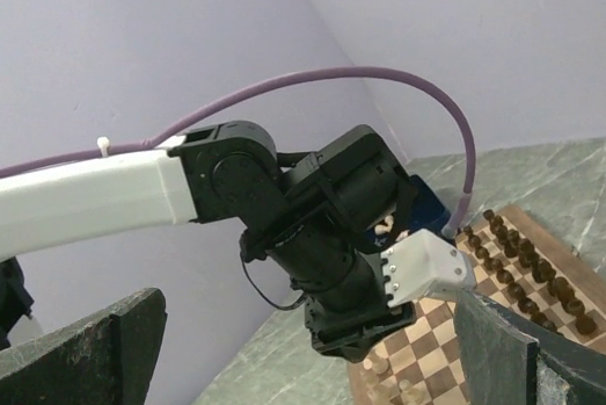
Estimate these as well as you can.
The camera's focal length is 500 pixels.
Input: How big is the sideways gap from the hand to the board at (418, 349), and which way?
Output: Right 10.7 cm
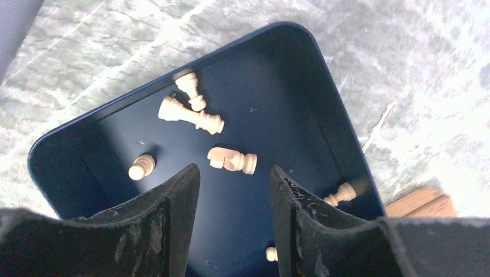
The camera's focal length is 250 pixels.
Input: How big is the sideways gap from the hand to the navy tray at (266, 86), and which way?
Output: Right 2.3 cm
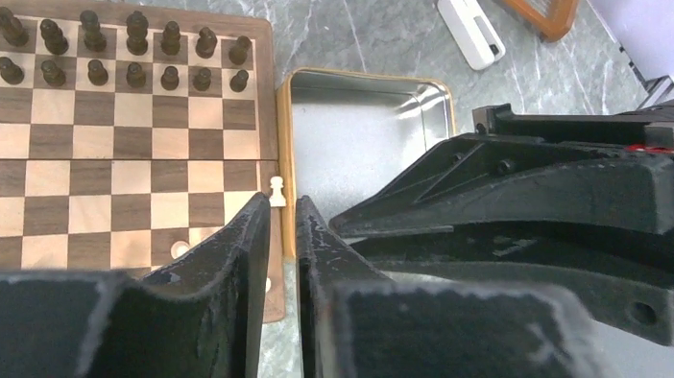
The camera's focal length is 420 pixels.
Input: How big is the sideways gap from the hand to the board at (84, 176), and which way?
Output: Left 16.8 cm
